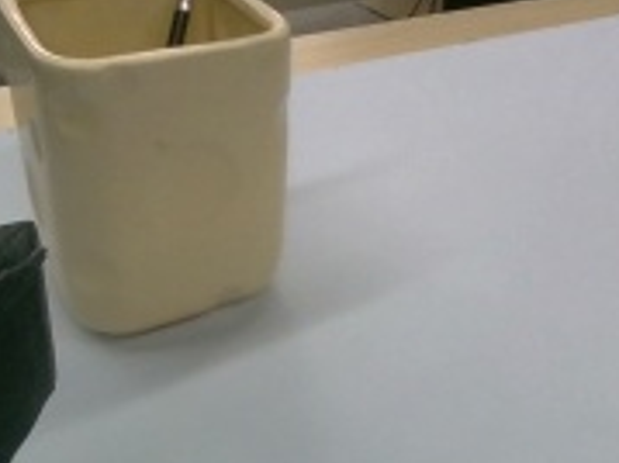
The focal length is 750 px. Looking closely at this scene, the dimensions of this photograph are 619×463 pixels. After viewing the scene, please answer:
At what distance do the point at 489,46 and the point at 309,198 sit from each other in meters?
0.239

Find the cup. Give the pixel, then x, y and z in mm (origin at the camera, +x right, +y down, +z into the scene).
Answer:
[150, 150], at (-48, -25, 228)

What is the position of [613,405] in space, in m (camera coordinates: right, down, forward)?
(0.105, 0.060, 0.259)

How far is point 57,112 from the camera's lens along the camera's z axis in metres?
0.215

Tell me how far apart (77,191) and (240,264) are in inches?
2.69

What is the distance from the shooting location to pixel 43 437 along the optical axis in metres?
0.238

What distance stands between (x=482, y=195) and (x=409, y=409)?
0.475ft

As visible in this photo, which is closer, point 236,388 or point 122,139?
point 122,139

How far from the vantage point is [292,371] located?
0.871 ft

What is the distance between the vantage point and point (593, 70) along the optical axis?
496mm

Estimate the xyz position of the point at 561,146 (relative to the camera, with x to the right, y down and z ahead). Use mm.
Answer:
(139, -47, 408)

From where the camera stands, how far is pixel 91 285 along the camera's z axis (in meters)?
0.253

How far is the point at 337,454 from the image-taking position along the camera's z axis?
0.780 ft

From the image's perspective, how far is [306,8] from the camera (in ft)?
5.774

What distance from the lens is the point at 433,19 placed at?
0.623 metres

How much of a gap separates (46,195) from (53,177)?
0.045ft

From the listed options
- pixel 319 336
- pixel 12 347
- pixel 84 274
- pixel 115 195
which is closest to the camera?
pixel 12 347

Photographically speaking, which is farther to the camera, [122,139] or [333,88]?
[333,88]
